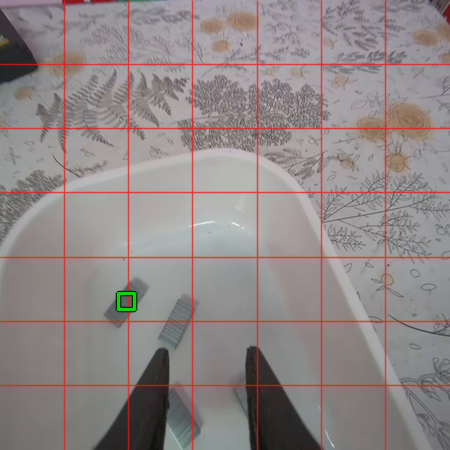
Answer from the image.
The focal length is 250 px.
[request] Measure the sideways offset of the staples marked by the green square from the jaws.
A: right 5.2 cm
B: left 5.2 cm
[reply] B
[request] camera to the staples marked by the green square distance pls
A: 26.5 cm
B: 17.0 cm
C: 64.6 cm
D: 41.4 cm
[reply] B
